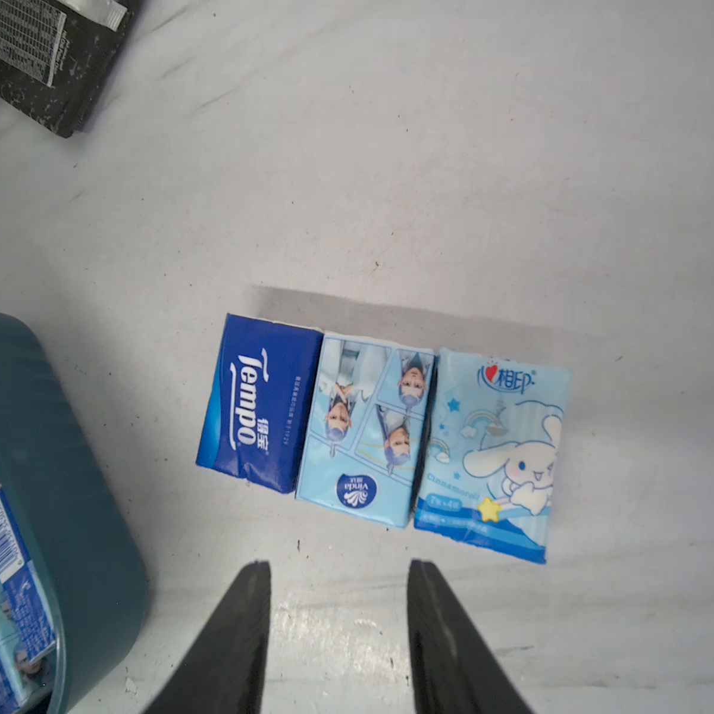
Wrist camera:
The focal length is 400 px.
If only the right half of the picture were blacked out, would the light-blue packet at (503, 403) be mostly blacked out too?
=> Yes.
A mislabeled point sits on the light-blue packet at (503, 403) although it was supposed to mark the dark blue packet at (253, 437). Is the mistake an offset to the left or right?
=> Right.
